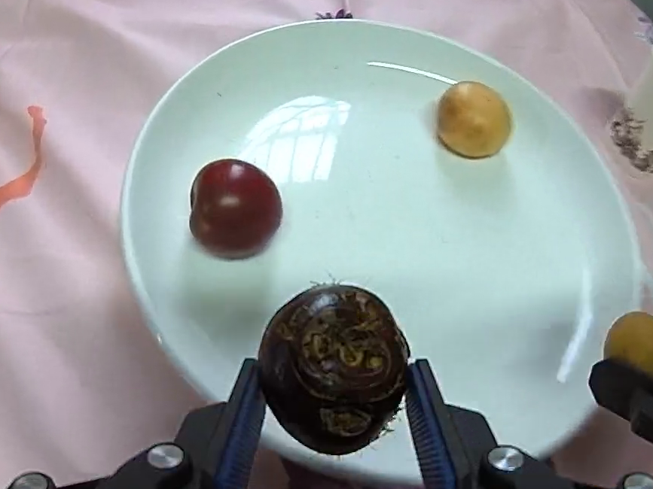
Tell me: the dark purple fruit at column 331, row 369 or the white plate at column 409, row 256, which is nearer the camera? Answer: The dark purple fruit.
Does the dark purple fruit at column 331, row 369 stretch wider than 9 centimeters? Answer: Nope.
